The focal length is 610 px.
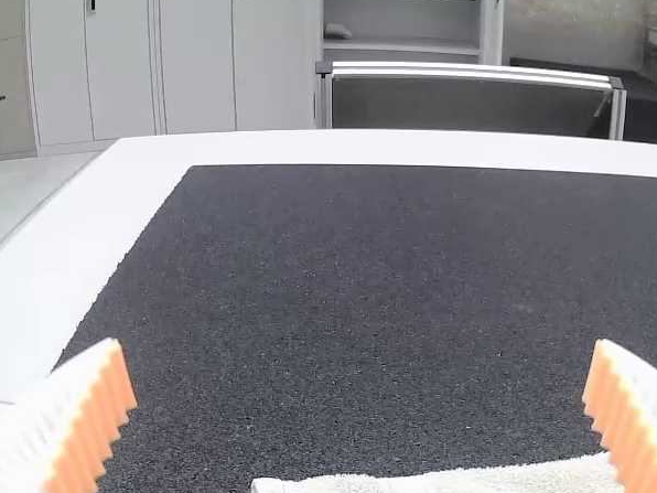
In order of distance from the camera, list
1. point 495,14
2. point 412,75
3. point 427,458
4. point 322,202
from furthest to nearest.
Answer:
1. point 495,14
2. point 412,75
3. point 322,202
4. point 427,458

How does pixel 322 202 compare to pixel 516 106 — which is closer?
pixel 322 202

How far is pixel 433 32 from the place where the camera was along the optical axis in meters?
3.542

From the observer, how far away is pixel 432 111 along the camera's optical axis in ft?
4.704

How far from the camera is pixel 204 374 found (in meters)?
0.440

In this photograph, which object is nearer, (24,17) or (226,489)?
(226,489)

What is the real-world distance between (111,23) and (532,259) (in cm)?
338.5

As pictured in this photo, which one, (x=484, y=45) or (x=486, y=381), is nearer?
(x=486, y=381)

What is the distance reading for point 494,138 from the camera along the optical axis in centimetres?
104.3

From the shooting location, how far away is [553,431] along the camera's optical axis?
0.372m

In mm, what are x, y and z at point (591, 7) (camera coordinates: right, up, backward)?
(1757, 1651, -3484)

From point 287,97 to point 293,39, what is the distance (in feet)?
1.172

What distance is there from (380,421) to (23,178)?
3.623 meters

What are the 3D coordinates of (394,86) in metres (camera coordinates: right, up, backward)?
(0.153, 0.382, -1.400)

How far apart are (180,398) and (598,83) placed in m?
1.366

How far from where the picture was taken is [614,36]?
3.556 m

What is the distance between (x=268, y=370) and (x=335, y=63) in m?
1.121

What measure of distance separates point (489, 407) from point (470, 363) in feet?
0.173

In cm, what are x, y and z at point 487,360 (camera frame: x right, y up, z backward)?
(12.2, -8.8, -45.1)

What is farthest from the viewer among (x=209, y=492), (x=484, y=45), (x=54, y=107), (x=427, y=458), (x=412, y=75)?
(x=54, y=107)

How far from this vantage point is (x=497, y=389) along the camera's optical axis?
41.7 centimetres

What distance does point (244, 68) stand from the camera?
3.393m

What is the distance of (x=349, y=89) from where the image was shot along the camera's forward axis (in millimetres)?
1404
